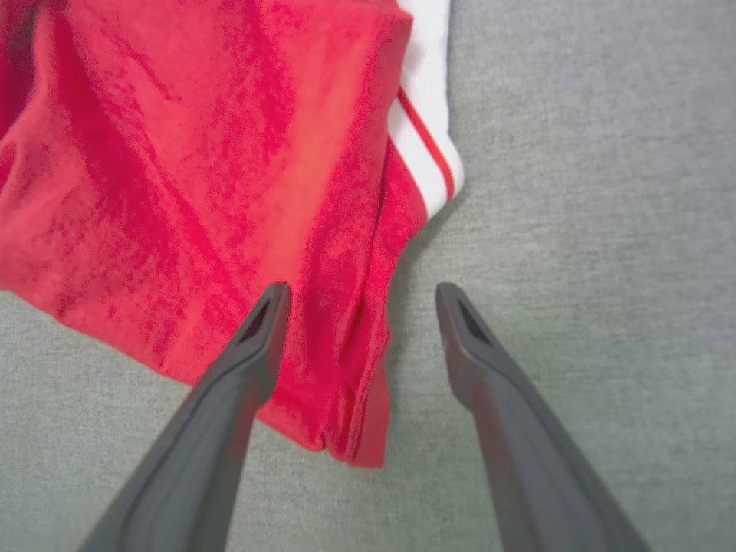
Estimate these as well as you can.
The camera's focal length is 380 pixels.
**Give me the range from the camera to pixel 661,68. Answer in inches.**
5.3

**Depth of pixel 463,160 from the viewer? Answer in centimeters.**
14.2

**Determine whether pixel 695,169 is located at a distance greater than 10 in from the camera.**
No.

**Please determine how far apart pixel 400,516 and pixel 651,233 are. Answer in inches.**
5.2

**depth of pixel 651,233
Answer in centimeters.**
12.4

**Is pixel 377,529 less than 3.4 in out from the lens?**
No.

